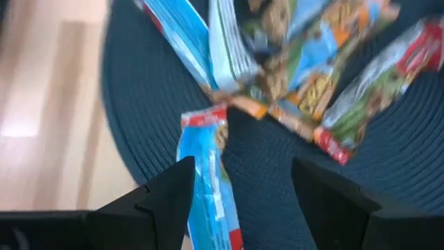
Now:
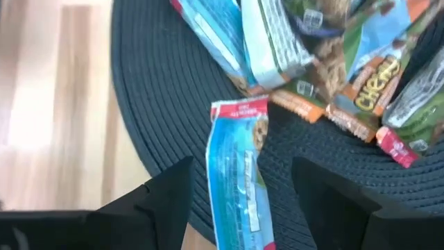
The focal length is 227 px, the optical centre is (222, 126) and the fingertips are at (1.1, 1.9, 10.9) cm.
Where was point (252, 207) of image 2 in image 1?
[217, 198]
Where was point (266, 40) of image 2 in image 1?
[225, 54]
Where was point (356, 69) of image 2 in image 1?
[299, 81]
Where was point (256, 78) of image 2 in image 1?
[218, 85]
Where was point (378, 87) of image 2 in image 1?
[316, 97]
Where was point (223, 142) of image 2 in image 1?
[191, 146]
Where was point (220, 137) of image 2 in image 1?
[189, 141]
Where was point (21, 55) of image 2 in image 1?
[21, 59]
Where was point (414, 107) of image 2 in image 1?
[342, 113]
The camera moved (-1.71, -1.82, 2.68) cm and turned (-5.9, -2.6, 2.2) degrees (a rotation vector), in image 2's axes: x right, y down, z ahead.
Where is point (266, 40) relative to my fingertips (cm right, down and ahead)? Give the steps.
In image 1: (225, 54)
Lens distortion: small
Without the rotation = (225, 54) rotated by (5.9, 2.6, -2.2) degrees = (232, 27)
Disparity in x = 232 - 266 = -34 px
Pixels from centre = 232 - 222 = 10 px
Depth = (focal length * move right - pixels from centre * move ahead) / disparity = (227 * (-1.71) - 10 * 2.68) / (-34) = (-388.17 - 26.8) / (-34) = -414.97 / (-34) = 12.2 cm
Right of the camera = (x - centre x) * depth / focal length = (266 - 222) * 12.2 / 227 = 2.4 cm
Down from the camera = (y - centre y) * depth / focal length = (40 - 126) * 12.2 / 227 = -4.6 cm
Offset = (right, down, depth) - fingertips = (2.4, -4.6, 12.2) - (1.1, 1.9, 10.9) = (1.3, -6.5, 1.3) cm
Would closing now pinch that exact spot? no
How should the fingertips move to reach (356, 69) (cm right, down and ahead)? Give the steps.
In image 1: (299, 81)
Lens distortion: small
Without the rotation = (299, 81) rotated by (5.9, 2.6, -2.2) degrees = (311, 52)
Disparity in x = 311 - 356 = -45 px
Pixels from centre = 311 - 222 = 89 px
Depth = (focal length * move right - pixels from centre * move ahead) / disparity = (227 * (-1.71) - 89 * 2.68) / (-45) = (-388.17 - 238.52) / (-45) = -626.69 / (-45) = 13.9 cm
Right of the camera = (x - centre x) * depth / focal length = (356 - 222) * 13.9 / 227 = 8.2 cm
Down from the camera = (y - centre y) * depth / focal length = (69 - 126) * 13.9 / 227 = -3.5 cm
Offset = (right, down, depth) - fingertips = (8.2, -3.5, 13.9) - (1.1, 1.9, 10.9) = (7.1, -5.4, 3.0) cm
Would closing now pinch that exact spot? no
